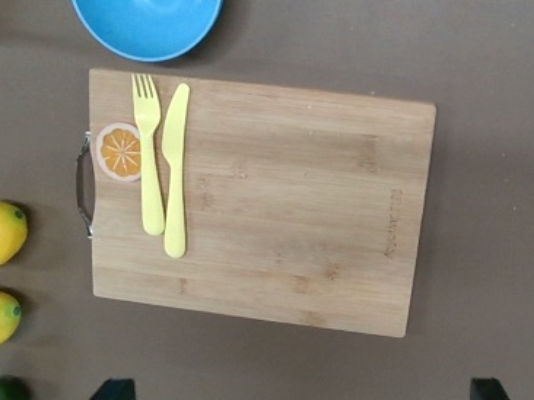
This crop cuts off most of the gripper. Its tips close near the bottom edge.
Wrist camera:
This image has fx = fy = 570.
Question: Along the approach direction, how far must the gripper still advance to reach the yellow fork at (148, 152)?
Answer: ~38.1 cm.

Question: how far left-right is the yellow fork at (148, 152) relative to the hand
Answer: Left 17.4 cm.

